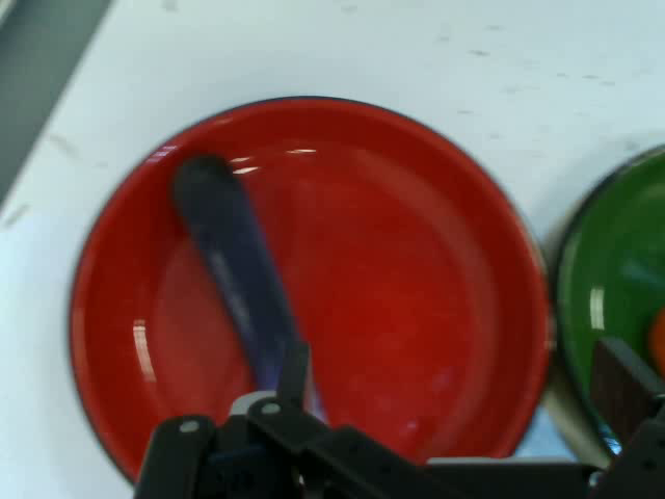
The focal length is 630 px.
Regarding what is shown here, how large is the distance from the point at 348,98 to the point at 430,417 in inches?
8.06

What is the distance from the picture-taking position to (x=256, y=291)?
32.2cm

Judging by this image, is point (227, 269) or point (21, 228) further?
point (21, 228)

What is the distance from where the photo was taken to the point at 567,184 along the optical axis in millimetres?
376

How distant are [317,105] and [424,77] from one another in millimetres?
86

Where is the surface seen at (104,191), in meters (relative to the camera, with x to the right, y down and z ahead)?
(-0.139, -0.035, 0.385)

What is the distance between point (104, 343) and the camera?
0.337 metres

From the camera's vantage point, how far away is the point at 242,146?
375 millimetres

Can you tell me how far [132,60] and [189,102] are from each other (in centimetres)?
5.3

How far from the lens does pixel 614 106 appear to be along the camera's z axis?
39.5cm

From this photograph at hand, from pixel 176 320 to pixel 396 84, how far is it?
0.667ft

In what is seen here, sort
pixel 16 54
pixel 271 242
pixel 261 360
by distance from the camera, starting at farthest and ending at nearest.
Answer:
pixel 16 54 > pixel 271 242 > pixel 261 360

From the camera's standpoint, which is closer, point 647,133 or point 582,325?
point 582,325

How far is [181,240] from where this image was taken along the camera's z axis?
367mm

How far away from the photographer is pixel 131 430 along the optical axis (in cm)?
32.0

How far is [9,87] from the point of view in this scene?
1.398 ft

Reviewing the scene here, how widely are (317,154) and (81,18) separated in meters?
0.205

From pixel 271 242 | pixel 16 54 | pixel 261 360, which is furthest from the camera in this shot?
pixel 16 54

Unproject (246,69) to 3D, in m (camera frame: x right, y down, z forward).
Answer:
(-0.057, -0.119, 0.417)

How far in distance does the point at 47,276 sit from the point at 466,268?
23.9cm

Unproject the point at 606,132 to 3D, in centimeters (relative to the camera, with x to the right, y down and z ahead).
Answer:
(16.7, -7.1, 38.8)

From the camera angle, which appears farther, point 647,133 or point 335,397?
point 647,133

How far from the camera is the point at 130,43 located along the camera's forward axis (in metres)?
0.429
